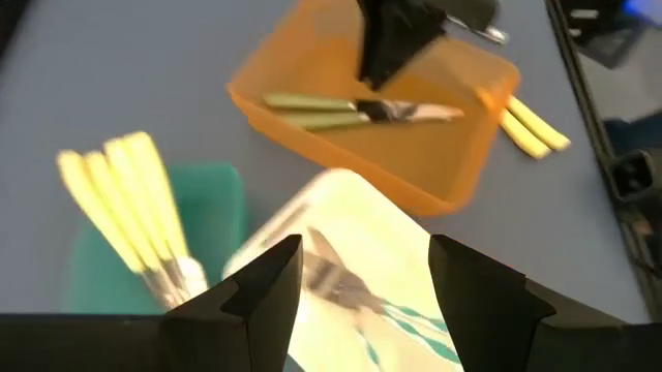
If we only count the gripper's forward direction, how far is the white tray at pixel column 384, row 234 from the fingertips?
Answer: approximately 17 cm
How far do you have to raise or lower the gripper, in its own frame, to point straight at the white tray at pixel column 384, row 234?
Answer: down: 8 cm
